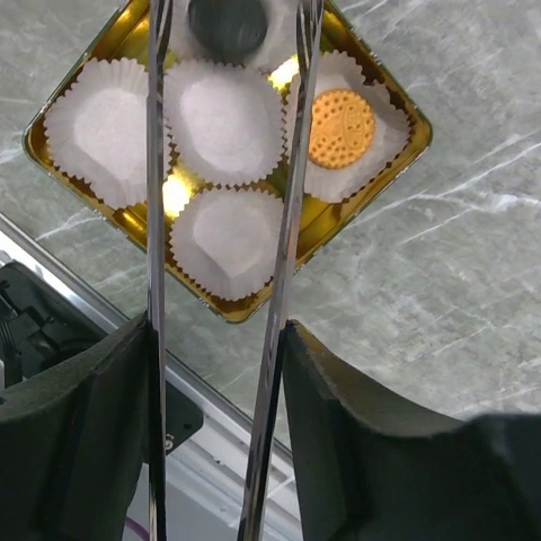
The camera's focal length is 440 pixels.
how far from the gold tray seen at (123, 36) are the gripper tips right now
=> 0.19 meters
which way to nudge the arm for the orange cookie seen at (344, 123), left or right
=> right
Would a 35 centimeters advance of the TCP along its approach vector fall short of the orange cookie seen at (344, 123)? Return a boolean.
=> false
